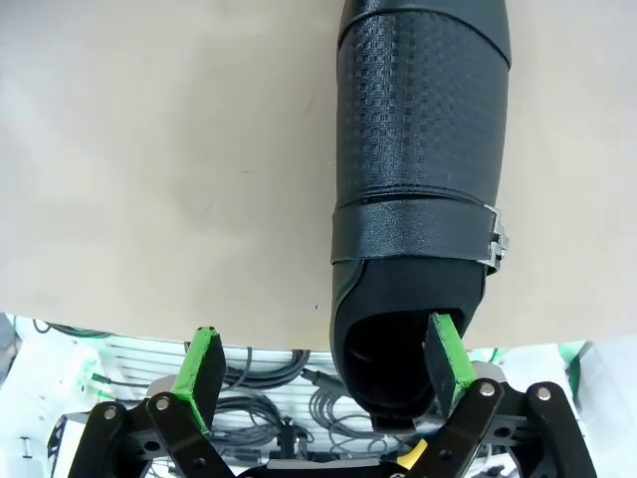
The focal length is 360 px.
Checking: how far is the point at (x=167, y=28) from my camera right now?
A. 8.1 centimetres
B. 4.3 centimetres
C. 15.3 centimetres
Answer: C.
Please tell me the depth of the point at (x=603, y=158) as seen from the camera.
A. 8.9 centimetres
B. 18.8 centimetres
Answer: B.
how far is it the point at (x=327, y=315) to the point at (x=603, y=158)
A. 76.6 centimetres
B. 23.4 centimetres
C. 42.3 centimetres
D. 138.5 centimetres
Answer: B.
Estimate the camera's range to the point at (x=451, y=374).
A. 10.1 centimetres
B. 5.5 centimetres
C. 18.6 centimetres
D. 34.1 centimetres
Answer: A.
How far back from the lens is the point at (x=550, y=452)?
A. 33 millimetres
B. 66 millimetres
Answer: B.
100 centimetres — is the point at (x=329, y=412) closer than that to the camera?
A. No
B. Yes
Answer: B.
